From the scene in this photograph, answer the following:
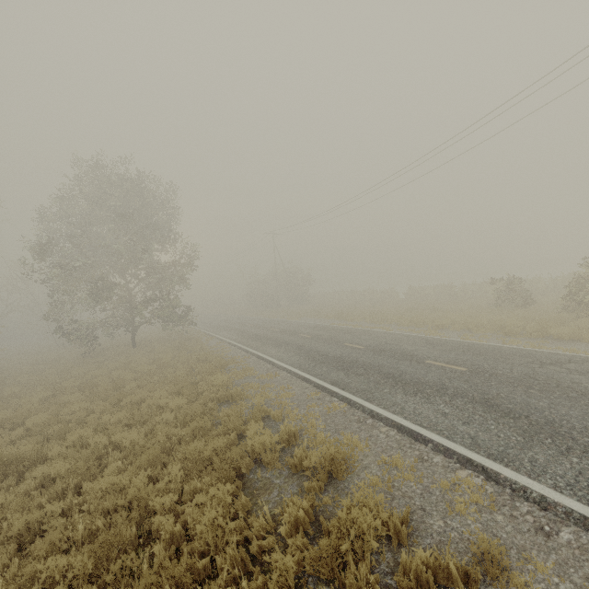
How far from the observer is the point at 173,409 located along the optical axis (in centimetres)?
958

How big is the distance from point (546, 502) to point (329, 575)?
3298mm

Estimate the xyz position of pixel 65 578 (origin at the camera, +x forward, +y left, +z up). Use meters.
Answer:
(3.97, 3.08, -3.82)

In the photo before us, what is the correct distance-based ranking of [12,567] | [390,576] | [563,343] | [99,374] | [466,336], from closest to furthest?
[390,576]
[12,567]
[563,343]
[466,336]
[99,374]

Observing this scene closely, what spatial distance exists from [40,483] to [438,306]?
2470cm

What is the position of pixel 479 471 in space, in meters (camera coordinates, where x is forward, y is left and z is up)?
(5.11, -3.20, -3.07)

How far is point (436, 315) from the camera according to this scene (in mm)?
20656

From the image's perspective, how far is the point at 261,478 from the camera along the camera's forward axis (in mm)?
5902

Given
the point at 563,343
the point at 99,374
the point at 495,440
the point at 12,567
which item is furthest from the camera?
the point at 99,374

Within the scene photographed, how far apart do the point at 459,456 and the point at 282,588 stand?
3.77 metres

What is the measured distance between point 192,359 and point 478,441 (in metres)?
14.2

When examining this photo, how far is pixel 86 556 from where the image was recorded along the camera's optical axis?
13.6ft

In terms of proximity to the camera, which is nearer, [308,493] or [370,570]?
[370,570]

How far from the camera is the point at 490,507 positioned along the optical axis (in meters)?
4.36

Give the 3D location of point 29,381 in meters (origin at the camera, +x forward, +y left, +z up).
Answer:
(17.31, 15.55, -5.11)

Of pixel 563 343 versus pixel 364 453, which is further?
pixel 563 343

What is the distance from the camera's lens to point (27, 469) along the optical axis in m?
7.82

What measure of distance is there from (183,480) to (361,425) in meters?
4.25

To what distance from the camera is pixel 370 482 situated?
5207 millimetres

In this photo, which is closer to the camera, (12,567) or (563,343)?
(12,567)

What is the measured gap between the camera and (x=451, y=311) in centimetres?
2145

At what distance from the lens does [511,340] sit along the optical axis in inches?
491
